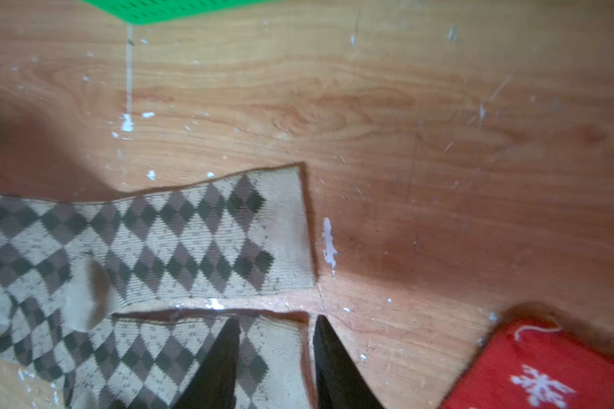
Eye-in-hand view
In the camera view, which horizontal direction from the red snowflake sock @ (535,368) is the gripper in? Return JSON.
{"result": "left"}
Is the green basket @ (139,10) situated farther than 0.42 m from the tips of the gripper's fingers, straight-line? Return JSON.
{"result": false}
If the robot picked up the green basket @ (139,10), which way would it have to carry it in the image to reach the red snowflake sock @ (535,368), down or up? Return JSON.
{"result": "down"}
